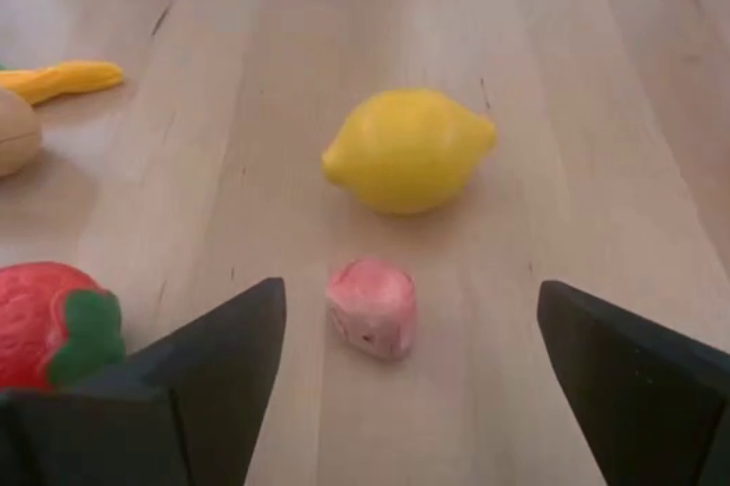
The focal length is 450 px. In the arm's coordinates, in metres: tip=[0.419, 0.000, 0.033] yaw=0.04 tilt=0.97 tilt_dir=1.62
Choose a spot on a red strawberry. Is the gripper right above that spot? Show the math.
Red strawberry: pixel (24, 321)
Spot straight below the gripper: (405, 357)
Gap right in the image: about -0.095 m
Gap up in the image: about -0.003 m
Image right, in the arm's axes = (cos(yaw), sin(yaw)) = (cos(0.04), sin(0.04)) = (0.999, 0.040)
Image up, in the arm's axes = (-sin(yaw), cos(yaw)) = (-0.040, 0.999)
Move = gap right * image right + gap up * image up = -0.095 * (0.999, 0.040) + (-0.003) * (-0.040, 0.999) = (-0.095, -0.007) m
Target = tip + move = (0.419, 0.000) + (-0.095, -0.007) = (0.324, -0.007) m
Length of the move = sqrt((-0.095)^2 + (-0.007)^2) = 0.095 m
Lined up (within 0.02 m)? 0.095 >= 0.02, so no
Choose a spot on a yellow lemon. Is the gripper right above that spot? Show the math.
Yellow lemon: pixel (405, 153)
Spot straight below the gripper: (405, 357)
Gap right in the image: about 0.000 m
Gap up in the image: about 0.056 m
Image right, in the arm's axes = (cos(yaw), sin(yaw)) = (cos(0.04), sin(0.04)) = (0.999, 0.040)
Image up, in the arm's axes = (-sin(yaw), cos(yaw)) = (-0.040, 0.999)
Move = gap right * image right + gap up * image up = 0.000 * (0.999, 0.040) + 0.056 * (-0.040, 0.999) = (-0.002, 0.056) m
Target = tip + move = (0.419, 0.000) + (-0.002, 0.056) = (0.417, 0.056) m
Length of the move = sqrt((-0.002)^2 + 0.056^2) = 0.056 m
Lined up (within 0.02 m)? 0.056 >= 0.02, so no
